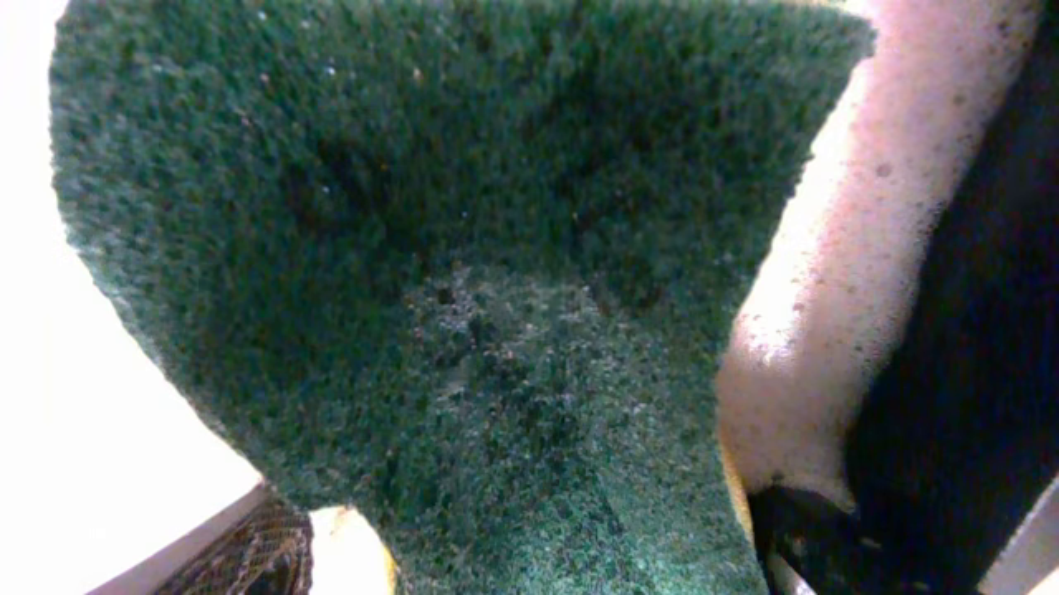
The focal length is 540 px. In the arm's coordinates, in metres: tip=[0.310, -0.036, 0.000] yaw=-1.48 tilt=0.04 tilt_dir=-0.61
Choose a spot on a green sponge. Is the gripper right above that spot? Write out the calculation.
Green sponge: pixel (520, 147)
Where the gripper would land: (525, 488)
Error right in the picture ≈ -0.001 m
Error up in the picture ≈ 0.059 m
Picture right, in the arm's axes = (cos(yaw), sin(yaw)) = (cos(-1.48), sin(-1.48)) = (0.091, -0.996)
Picture up, in the arm's axes = (-sin(yaw), cos(yaw)) = (0.996, 0.091)
Move = error right * picture right + error up * picture up = -0.001 * (0.091, -0.996) + 0.059 * (0.996, 0.091) = (0.059, 0.006) m
Target = tip + move = (0.310, -0.036) + (0.059, 0.006) = (0.369, -0.030) m
Length of the move = sqrt(0.059^2 + 0.006^2) = 0.059 m
Lined up (within 0.02 m)? 0.059 >= 0.02, so no
